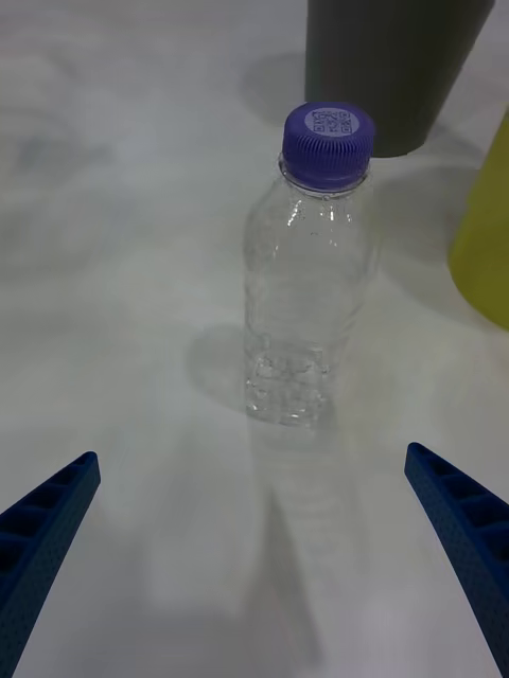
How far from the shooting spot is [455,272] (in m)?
0.372

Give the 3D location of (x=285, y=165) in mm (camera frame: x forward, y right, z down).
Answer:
(142, 12, -60)

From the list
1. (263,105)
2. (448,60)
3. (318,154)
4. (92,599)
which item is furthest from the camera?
(263,105)

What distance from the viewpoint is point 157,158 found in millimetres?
461

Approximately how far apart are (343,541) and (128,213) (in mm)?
343

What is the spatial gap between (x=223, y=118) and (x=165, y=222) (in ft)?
0.651

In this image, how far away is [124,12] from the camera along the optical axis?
67.4 centimetres

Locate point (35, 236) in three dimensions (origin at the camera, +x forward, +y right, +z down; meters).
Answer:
(0.384, -0.199, -0.098)

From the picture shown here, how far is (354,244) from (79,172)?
38.5 centimetres

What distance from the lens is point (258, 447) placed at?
0.284 metres

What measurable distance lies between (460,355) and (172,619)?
0.897 ft

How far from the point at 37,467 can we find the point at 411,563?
0.240m

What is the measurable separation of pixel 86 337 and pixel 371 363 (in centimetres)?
22.3

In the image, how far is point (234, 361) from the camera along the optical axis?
0.321 m

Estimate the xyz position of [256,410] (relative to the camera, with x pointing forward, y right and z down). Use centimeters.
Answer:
(29.9, 0.4, 4.9)

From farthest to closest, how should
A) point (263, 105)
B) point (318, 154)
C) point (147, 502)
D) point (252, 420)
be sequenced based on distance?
1. point (263, 105)
2. point (252, 420)
3. point (147, 502)
4. point (318, 154)

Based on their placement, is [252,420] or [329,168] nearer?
[329,168]

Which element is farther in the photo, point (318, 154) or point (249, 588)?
point (249, 588)

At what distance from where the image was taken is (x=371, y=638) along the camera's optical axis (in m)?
0.226

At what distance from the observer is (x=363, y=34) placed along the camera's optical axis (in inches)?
14.51

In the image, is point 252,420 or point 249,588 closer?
point 249,588

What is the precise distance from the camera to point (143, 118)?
19.85 inches

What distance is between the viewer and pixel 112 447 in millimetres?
279
